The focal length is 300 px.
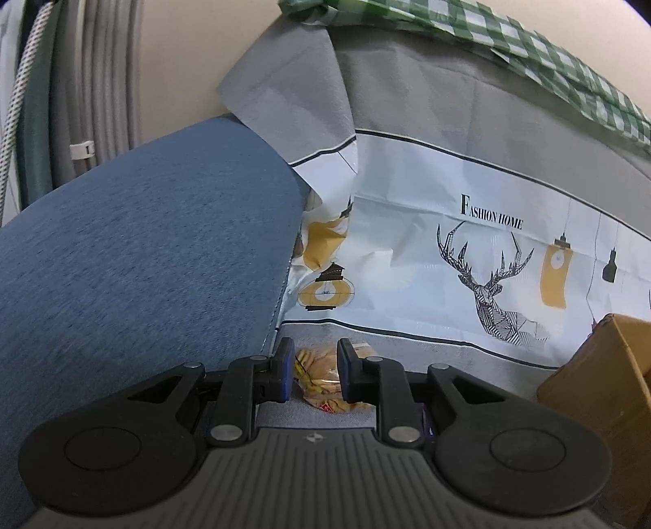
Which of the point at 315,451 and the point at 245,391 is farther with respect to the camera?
the point at 245,391

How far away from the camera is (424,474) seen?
0.154ft

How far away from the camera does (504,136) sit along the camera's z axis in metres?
0.357

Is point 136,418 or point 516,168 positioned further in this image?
point 516,168

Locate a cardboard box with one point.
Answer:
(602, 383)

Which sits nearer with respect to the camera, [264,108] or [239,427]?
[239,427]

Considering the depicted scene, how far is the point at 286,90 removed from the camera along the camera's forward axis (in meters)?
0.325

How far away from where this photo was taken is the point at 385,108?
35.1 cm

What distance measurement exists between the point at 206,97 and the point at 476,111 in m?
0.534

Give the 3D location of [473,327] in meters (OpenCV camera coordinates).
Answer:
(0.196, 0.069, 0.337)

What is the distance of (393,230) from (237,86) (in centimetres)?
29.2

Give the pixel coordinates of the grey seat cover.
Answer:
[468, 366]

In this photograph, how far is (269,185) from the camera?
0.249 metres

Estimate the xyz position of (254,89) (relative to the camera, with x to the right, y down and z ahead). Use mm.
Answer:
(-78, -231, 329)

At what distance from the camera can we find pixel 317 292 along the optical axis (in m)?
0.355

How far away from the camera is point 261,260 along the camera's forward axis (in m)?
0.202

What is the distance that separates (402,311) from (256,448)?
0.301m

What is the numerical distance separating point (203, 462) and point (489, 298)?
44.1 centimetres

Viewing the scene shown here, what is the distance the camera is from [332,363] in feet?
0.695
